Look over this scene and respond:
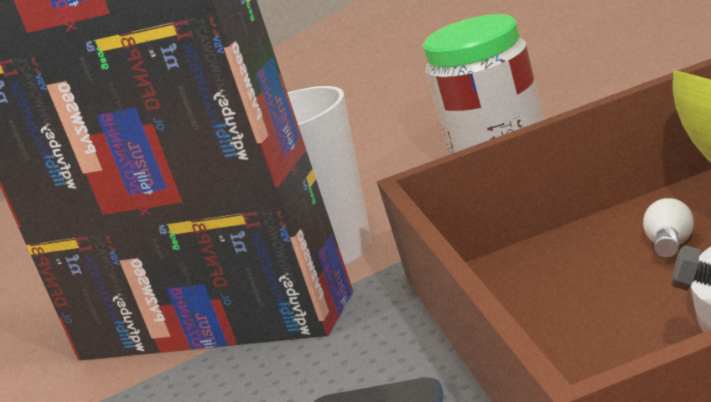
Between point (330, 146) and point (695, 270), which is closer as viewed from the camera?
point (695, 270)

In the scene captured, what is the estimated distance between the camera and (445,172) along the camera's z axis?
0.736 metres

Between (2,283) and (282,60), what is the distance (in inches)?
20.37

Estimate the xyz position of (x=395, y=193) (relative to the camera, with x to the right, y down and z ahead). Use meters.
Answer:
(0.025, -0.005, 0.712)

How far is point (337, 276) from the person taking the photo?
2.470 ft

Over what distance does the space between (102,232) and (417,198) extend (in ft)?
0.669

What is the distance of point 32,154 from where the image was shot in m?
0.730

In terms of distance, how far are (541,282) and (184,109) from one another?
0.241m

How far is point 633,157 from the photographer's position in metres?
0.763

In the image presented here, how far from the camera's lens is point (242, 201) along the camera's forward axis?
0.700 metres

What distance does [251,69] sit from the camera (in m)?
0.677

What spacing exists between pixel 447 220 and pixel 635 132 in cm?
13.8

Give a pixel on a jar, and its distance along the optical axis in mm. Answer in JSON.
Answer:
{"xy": [480, 80], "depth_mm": 824}

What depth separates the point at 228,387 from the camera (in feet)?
2.320

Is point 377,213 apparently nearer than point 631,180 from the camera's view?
No

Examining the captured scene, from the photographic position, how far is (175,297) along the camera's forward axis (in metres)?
0.750

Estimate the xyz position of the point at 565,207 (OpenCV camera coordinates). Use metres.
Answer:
(0.139, 0.004, 0.764)
